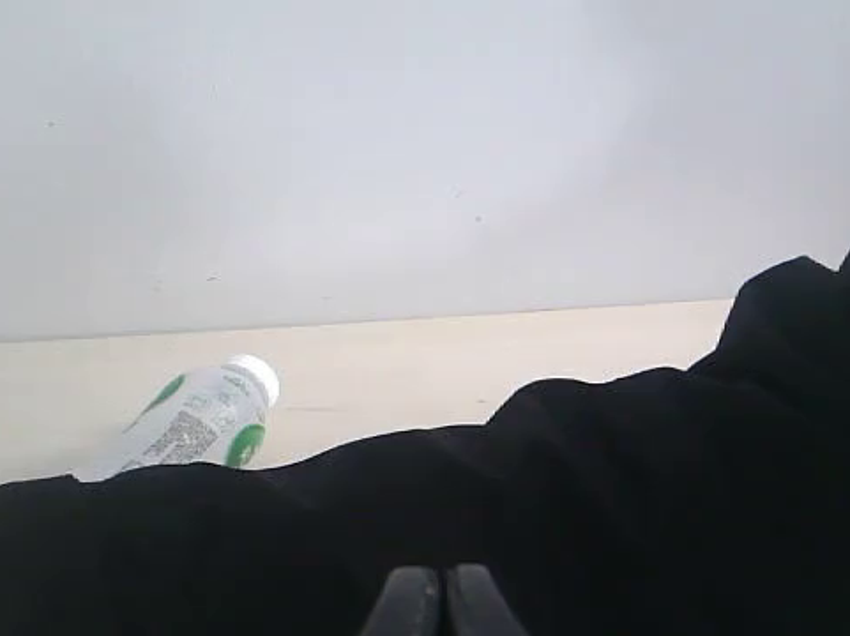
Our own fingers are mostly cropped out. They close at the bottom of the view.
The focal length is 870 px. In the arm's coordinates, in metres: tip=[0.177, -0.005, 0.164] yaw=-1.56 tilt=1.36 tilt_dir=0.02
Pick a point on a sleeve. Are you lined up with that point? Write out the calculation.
Sleeve: pixel (576, 548)
Where the gripper would land if it went straight down: below the image
Gap right in the image ≈ 0.043 m
Gap up in the image ≈ 0.116 m
Image right, in the arm's axes = (cos(yaw), sin(yaw)) = (cos(-1.56), sin(-1.56)) = (0.011, -1.000)
Image up, in the arm's axes = (-sin(yaw), cos(yaw)) = (1.000, 0.011)
Move = gap right * image right + gap up * image up = 0.043 * (0.011, -1.000) + 0.116 * (1.000, 0.011) = (0.116, -0.042) m
New position = tip + move = (0.177, -0.005) + (0.116, -0.042) = (0.293, -0.047) m
Distance to move = sqrt(0.116^2 + (-0.042)^2) = 0.123 m
Lined up (within 0.02 m)? 0.123 >= 0.02, so no
